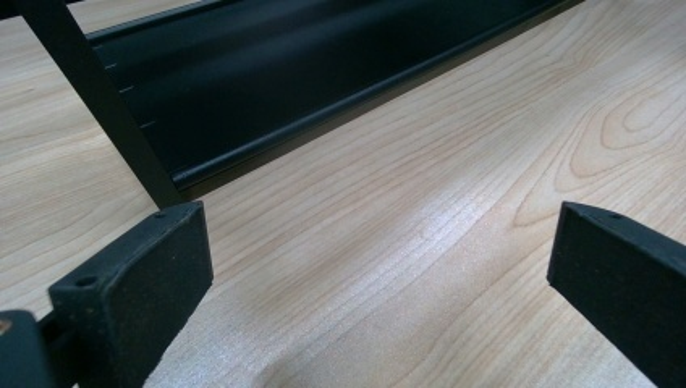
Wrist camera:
### what is distance of the point at (406, 332) to the camera
Use m. Format: JSON
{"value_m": 0.16}

### What depth would a depth sensor at the camera report for the point at (215, 217)? Use m. Format: JSON
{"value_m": 0.21}

### Camera distance of the point at (41, 126)? Use m. Format: JSON
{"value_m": 0.28}

### Ranking the point at (20, 37) and the point at (647, 198) by distance from the camera, which comes out farther? Format: JSON
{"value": "point at (20, 37)"}

